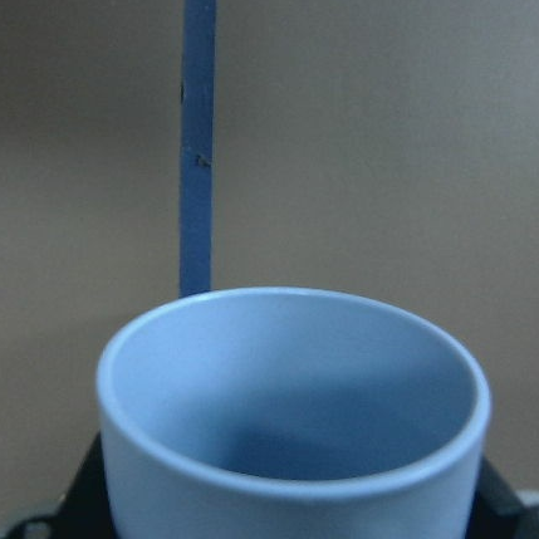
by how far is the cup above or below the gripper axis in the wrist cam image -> 1.6 centimeters up
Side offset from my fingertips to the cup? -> 0.2 centimeters to the left
